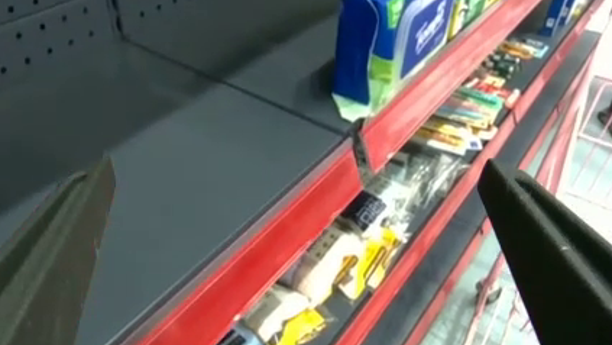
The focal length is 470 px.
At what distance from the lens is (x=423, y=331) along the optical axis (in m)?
1.217

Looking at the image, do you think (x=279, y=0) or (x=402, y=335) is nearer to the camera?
(x=279, y=0)

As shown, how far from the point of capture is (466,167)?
103.5 cm

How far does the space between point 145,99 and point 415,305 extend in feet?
3.240

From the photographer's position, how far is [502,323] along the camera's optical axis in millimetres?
1378

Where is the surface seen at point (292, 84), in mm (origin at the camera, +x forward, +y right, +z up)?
(456, -14, 82)

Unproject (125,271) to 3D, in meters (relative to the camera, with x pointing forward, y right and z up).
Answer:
(0.281, -0.111, -0.061)

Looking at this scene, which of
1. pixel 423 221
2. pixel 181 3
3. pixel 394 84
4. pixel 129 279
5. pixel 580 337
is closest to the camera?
pixel 580 337

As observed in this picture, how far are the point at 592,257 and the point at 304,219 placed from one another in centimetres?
25.9

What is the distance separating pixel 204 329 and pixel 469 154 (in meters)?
0.896

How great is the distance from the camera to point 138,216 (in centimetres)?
31.8

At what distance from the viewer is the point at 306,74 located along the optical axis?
1.545 ft

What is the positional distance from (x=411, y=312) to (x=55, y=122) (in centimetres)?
101.6

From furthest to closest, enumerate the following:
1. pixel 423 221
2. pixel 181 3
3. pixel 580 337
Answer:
pixel 423 221, pixel 181 3, pixel 580 337

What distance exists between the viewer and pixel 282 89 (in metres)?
0.449

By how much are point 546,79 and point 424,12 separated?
3.737 ft

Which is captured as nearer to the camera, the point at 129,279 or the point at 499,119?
the point at 129,279

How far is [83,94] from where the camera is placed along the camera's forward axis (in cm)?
44.9

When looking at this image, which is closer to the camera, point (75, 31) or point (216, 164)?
point (216, 164)

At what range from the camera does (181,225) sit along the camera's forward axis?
311 millimetres

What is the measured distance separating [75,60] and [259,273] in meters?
0.347

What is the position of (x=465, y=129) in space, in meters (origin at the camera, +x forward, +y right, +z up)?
(1.115, 0.354, 0.094)

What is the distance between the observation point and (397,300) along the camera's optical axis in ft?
4.028
